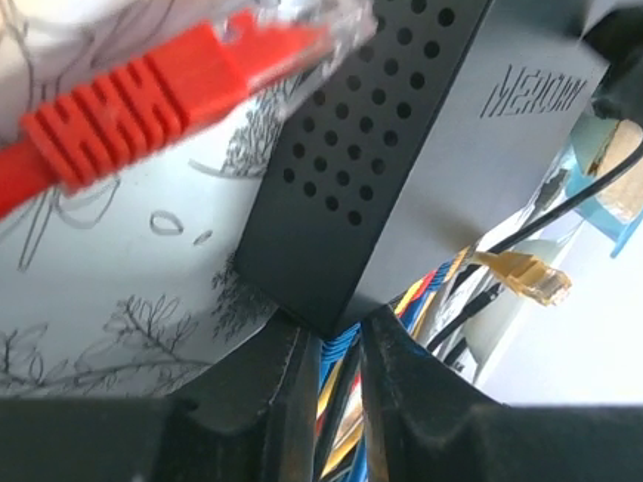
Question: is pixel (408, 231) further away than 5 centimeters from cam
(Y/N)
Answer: Y

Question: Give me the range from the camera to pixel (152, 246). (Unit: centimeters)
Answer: 9.2 centimeters

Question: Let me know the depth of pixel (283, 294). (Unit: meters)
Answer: 0.112 meters

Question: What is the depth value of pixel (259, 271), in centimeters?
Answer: 11.3 centimeters

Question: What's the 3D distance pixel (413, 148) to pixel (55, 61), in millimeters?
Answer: 55 millimeters

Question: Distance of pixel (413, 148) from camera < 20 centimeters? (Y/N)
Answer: Y

